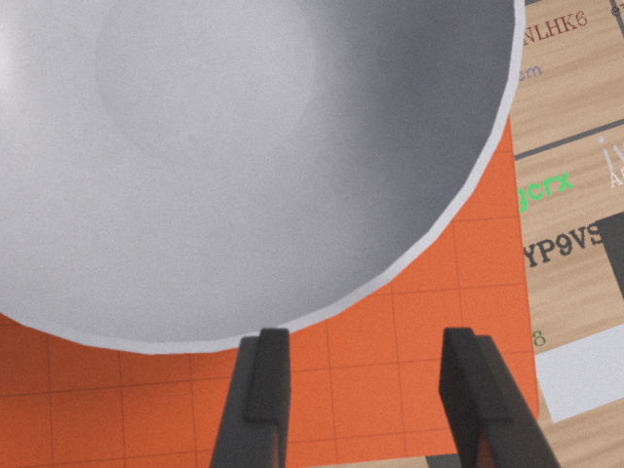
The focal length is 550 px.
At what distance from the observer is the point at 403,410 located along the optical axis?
19.9 centimetres

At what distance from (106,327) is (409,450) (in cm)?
11.4

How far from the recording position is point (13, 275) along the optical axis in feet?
0.527

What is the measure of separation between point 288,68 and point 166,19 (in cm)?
4.8

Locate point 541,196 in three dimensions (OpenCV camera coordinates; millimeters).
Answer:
(86, -14, 206)

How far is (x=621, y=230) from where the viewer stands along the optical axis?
20.6 centimetres

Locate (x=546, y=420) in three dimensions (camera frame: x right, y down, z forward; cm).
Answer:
(8.5, 6.8, 20.0)

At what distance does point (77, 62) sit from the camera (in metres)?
0.200

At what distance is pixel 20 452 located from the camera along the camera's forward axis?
0.195m

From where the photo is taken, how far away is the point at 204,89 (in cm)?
20.2

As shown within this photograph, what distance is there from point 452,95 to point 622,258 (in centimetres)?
9.3

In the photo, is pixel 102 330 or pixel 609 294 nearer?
pixel 102 330

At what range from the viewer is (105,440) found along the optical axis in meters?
0.196

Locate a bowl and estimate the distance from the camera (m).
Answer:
(194, 155), 0.200 m

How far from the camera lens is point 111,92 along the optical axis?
20.1 cm
